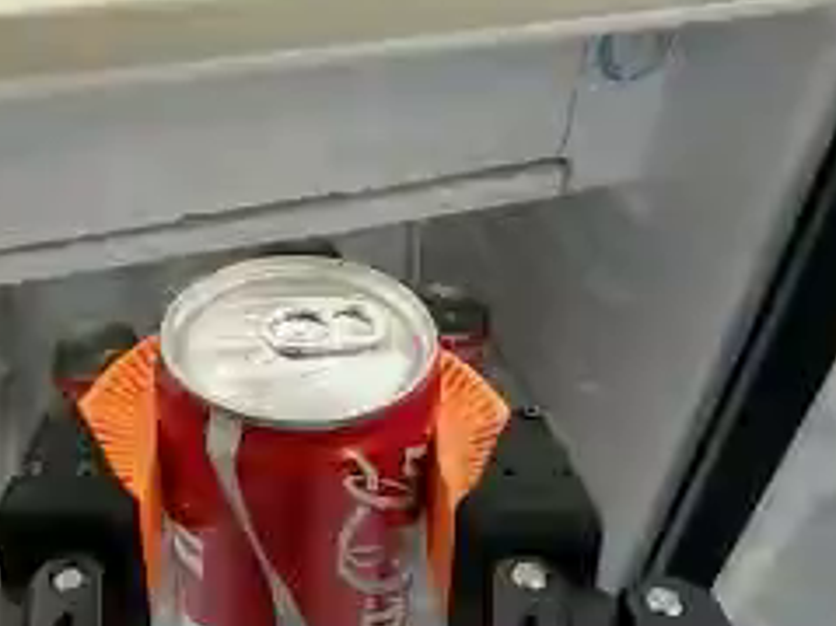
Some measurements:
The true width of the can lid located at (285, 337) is 5.1 cm.
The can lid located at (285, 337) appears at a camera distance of 16.0 cm.
